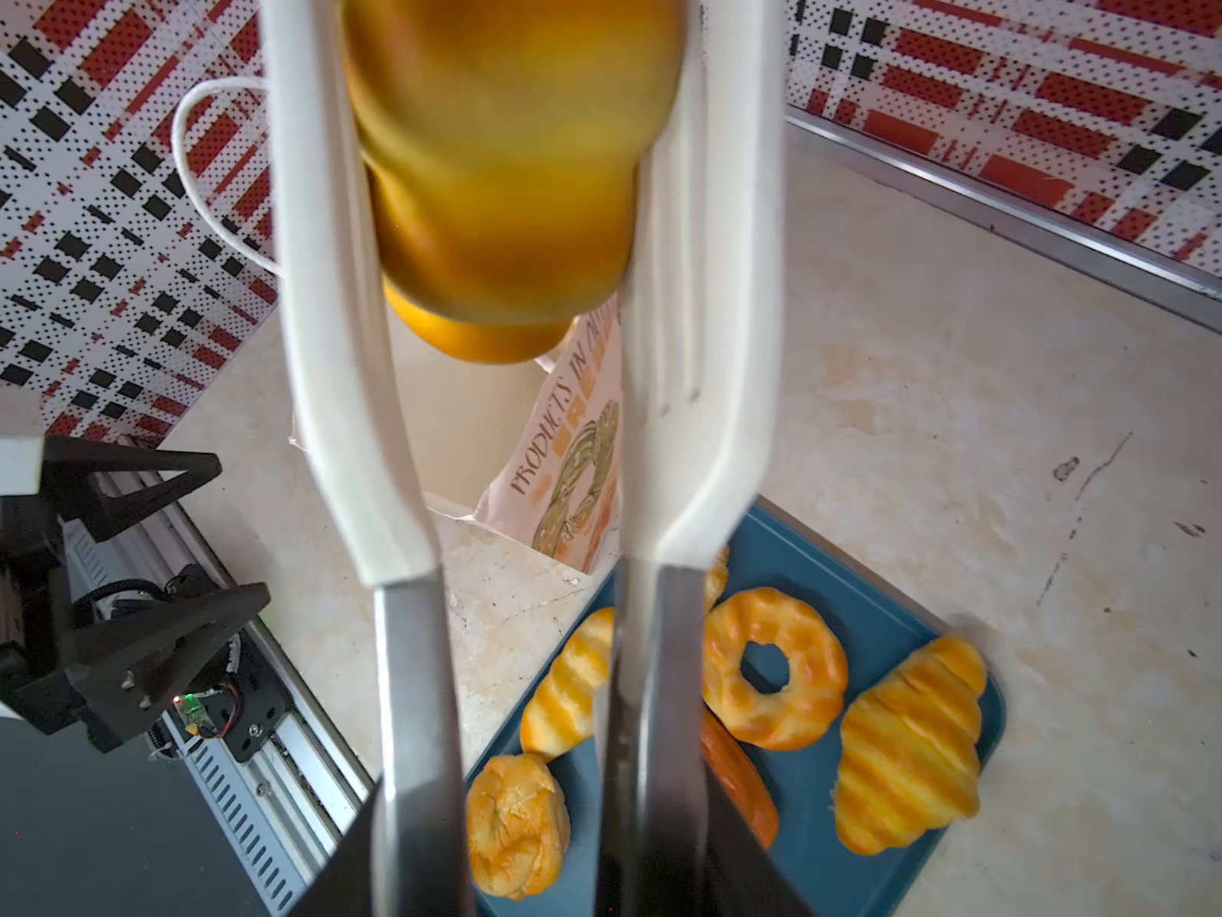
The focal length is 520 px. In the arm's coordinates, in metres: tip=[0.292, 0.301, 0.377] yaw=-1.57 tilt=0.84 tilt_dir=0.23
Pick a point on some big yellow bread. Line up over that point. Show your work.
Big yellow bread: at (911, 727)
Spot straight below the gripper: (638, 664)
Offset right in the image ~ 0.174 m
Offset up in the image ~ -0.034 m
Image right, in the arm's axes = (cos(yaw), sin(yaw)) = (cos(-1.57), sin(-1.57)) = (0.001, -1.000)
Image up, in the arm's axes = (-sin(yaw), cos(yaw)) = (1.000, 0.001)
Move = offset right * image right + offset up * image up = 0.174 * (0.001, -1.000) + (-0.034) * (1.000, 0.001) = (-0.034, -0.174) m
Goal = tip + move = (0.292, 0.301) + (-0.034, -0.174) = (0.258, 0.127) m
Length of the move = sqrt((-0.034)**2 + (-0.174)**2) = 0.177 m
Lined up already (within 0.02 m)? 0.177 >= 0.02, so no
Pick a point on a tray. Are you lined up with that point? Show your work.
Tray: at (845, 883)
Spot straight below the gripper: (638, 664)
Offset right in the image ~ 0.131 m
Offset up in the image ~ -0.132 m
Image right, in the arm's axes = (cos(yaw), sin(yaw)) = (cos(-1.57), sin(-1.57)) = (0.001, -1.000)
Image up, in the arm's axes = (-sin(yaw), cos(yaw)) = (1.000, 0.001)
Move = offset right * image right + offset up * image up = 0.131 * (0.001, -1.000) + (-0.132) * (1.000, 0.001) = (-0.132, -0.131) m
Goal = tip + move = (0.292, 0.301) + (-0.132, -0.131) = (0.160, 0.170) m
Length of the move = sqrt((-0.132)**2 + (-0.131)**2) = 0.186 m
Lined up (within 0.02 m)? 0.186 >= 0.02, so no
